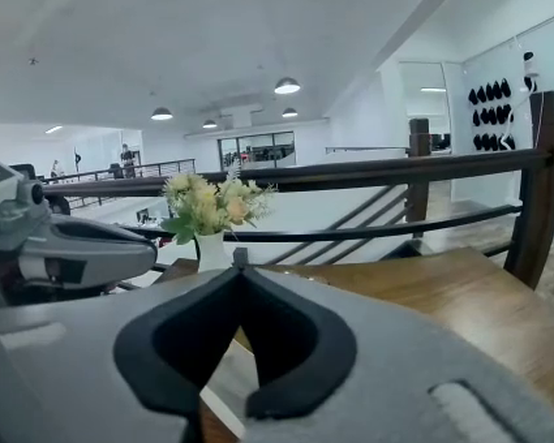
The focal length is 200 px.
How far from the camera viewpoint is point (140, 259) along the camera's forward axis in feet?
0.448

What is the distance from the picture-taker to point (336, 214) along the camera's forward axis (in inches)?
80.35

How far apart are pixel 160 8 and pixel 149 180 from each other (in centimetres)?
297.5

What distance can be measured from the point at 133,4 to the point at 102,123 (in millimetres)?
4096

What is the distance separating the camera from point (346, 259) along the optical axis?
2273 millimetres

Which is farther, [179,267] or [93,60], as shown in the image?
[93,60]

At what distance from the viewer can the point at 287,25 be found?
228.6cm

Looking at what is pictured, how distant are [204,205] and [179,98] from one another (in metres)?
5.491

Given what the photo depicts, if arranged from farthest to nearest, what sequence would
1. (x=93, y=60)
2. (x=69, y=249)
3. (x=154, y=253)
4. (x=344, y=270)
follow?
1. (x=93, y=60)
2. (x=344, y=270)
3. (x=154, y=253)
4. (x=69, y=249)

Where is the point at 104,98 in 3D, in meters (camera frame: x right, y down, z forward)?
(-3.972, -2.707, 2.868)

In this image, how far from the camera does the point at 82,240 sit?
0.106 meters

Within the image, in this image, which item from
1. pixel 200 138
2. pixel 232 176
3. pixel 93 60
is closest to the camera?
pixel 232 176

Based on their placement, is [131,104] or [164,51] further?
[131,104]

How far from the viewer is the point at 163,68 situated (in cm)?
270.6

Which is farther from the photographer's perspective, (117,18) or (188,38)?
(188,38)

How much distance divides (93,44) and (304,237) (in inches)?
162.76

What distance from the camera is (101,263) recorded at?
0.109 meters

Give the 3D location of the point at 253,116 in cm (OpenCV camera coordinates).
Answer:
(-71.5, -350.5, 592.6)

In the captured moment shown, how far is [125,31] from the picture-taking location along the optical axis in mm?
1513

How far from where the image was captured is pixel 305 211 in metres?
2.059

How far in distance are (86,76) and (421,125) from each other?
5.470m

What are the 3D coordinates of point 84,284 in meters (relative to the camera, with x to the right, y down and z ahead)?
(-0.132, 0.054, 0.101)

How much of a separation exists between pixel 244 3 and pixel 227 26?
530 mm
